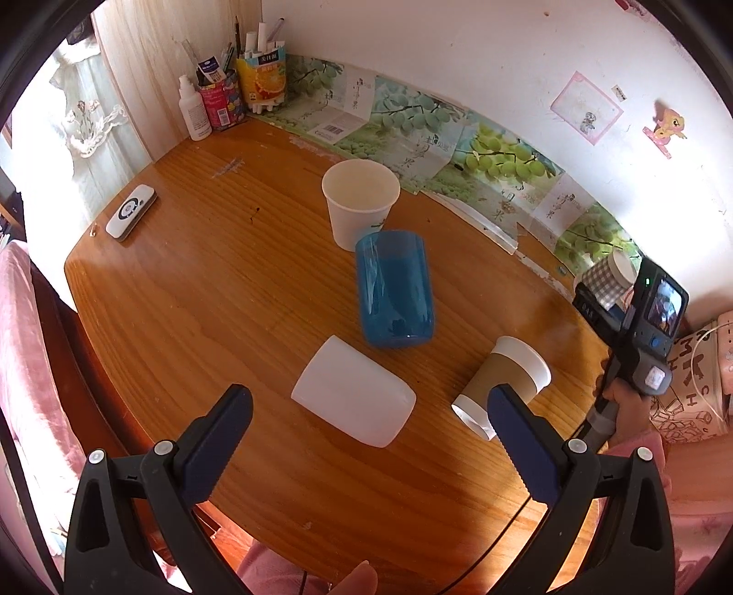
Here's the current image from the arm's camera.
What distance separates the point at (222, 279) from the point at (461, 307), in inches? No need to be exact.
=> 11 in.
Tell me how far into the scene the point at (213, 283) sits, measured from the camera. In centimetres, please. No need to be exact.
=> 28 cm.
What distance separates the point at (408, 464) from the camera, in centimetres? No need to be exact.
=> 24 cm.
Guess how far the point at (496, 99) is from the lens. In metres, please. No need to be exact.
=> 0.26 m.
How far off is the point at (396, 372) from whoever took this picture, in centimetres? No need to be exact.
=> 27 cm.
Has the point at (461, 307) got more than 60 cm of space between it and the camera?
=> No.
